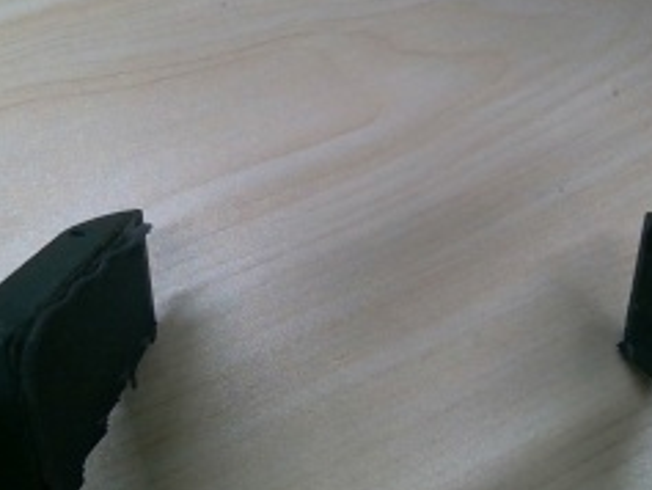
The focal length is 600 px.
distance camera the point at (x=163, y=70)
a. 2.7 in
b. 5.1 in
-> b
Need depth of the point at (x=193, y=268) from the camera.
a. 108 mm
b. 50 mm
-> a
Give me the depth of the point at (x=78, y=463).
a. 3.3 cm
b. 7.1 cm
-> b
